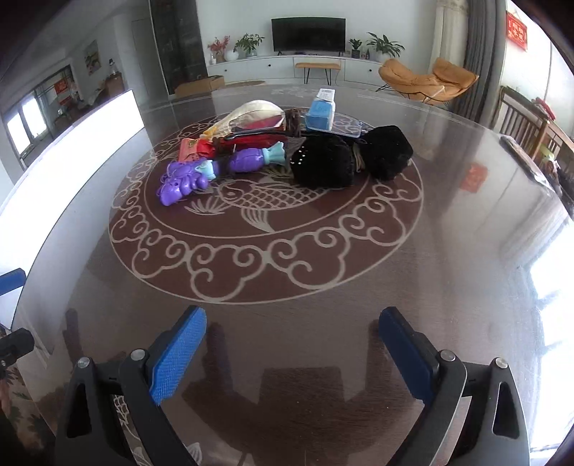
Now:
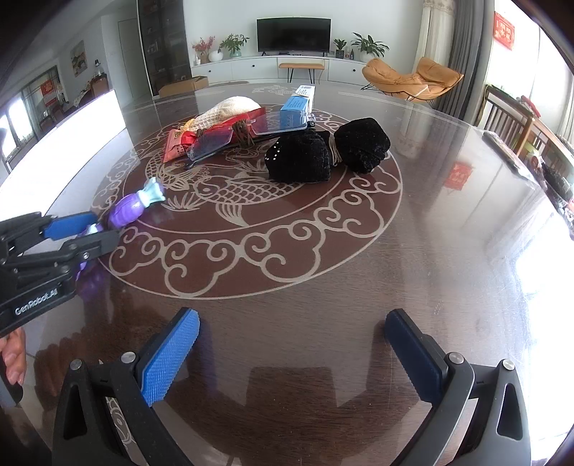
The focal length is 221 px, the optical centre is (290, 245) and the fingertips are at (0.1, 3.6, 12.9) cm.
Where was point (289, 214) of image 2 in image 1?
[315, 220]
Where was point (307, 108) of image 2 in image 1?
[331, 113]
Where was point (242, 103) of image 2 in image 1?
[266, 107]
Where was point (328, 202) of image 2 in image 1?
[352, 210]
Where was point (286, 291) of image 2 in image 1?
[312, 298]
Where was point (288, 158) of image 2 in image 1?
[313, 164]
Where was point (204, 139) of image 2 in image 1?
[228, 142]
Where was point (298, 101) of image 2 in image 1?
[322, 107]
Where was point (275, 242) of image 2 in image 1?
[301, 248]
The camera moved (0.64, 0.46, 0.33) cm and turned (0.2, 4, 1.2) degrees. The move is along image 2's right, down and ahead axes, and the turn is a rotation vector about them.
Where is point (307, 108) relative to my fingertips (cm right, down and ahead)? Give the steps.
Match in image 1: (331, 113)
Lens distortion: too large to triangulate
Depth by eye ~ 19.3 cm
Right of the camera ~ 1.8 cm
Down from the camera ~ -14.0 cm
From the fingertips = (right, down, depth) - fingertips = (1.8, -14.0, 19.3) - (0.1, 3.6, 12.9) = (1.7, -17.6, 6.4) cm
If I closed now, would that point be between the fingertips? no
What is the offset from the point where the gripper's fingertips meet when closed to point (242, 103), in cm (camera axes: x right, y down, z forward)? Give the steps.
Match in image 1: (266, 107)
Lens distortion: too large to triangulate
Depth by eye ~ 19.9 cm
Right of the camera ~ -5.2 cm
Down from the camera ~ -15.5 cm
From the fingertips = (right, down, depth) - fingertips = (-5.2, -15.5, 19.9) - (0.1, 3.6, 12.9) = (-5.3, -19.1, 7.0) cm
If I closed now, would that point be between the fingertips? no
